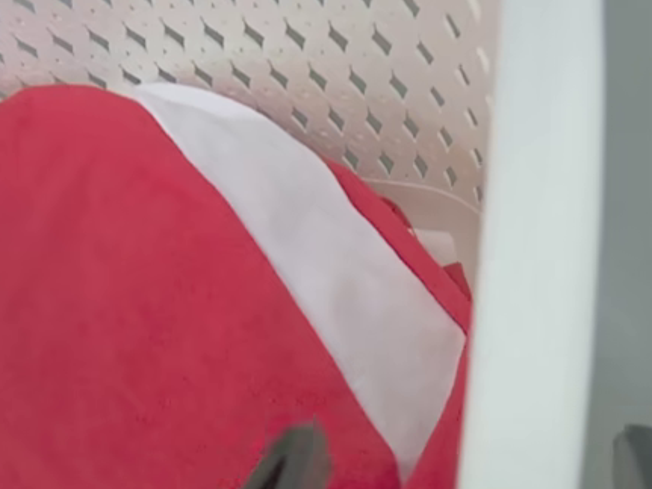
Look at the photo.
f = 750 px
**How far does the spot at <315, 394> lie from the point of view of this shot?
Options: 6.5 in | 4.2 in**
6.5 in

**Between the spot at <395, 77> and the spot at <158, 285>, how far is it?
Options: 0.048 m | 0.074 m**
0.074 m

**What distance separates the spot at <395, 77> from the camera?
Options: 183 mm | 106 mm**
183 mm

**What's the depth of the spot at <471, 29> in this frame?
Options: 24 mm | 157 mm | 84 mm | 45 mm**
157 mm

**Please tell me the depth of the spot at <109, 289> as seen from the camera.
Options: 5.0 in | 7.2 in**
7.2 in

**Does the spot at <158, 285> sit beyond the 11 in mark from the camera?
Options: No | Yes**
No

